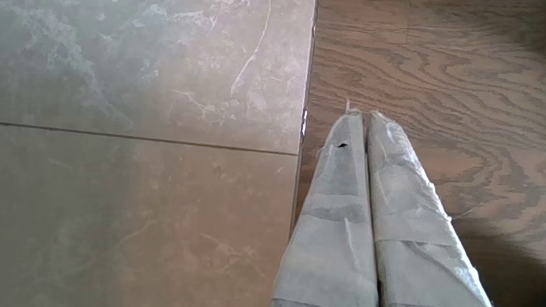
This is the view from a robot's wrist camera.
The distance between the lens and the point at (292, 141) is 60.0 centimeters.
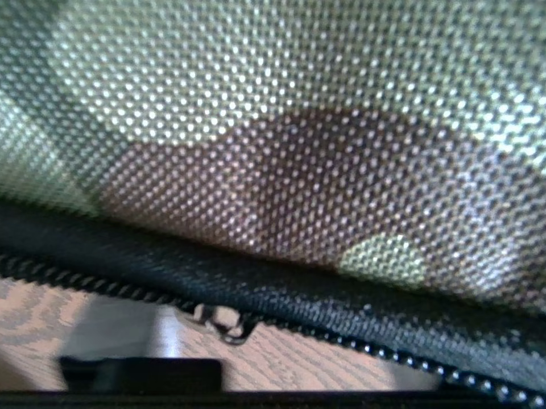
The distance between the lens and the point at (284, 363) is 24.2 centimeters.
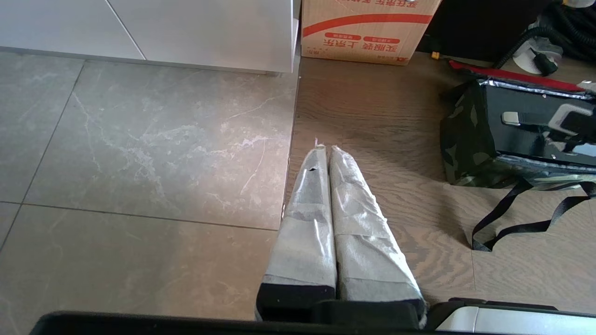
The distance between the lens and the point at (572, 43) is 85.1 centimeters.
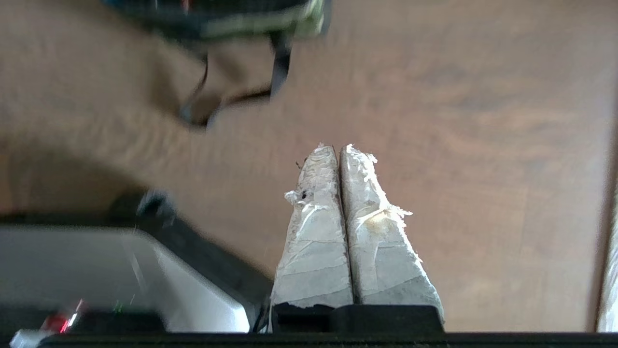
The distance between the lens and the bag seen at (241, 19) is 40.4 centimeters.
